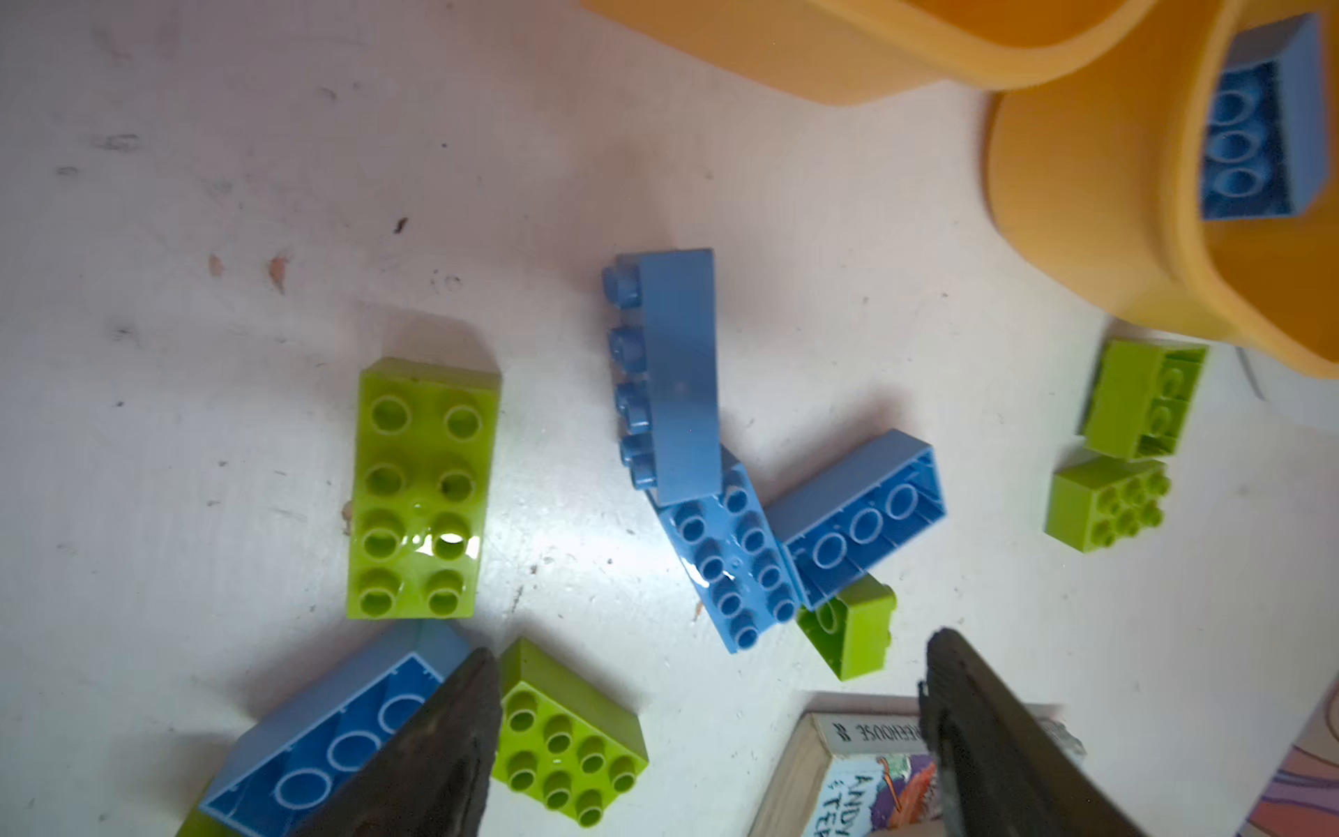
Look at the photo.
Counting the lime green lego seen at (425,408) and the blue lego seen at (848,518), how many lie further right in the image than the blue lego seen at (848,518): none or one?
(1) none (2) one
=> (1) none
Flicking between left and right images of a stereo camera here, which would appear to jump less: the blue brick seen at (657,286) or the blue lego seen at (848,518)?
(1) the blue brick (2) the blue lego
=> (2) the blue lego
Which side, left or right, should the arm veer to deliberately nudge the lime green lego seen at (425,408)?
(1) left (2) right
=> (1) left
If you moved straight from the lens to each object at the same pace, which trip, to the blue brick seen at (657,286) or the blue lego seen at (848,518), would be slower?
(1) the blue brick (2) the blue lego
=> (2) the blue lego
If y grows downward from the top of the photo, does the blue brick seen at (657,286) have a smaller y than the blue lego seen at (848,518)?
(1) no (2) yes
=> (2) yes
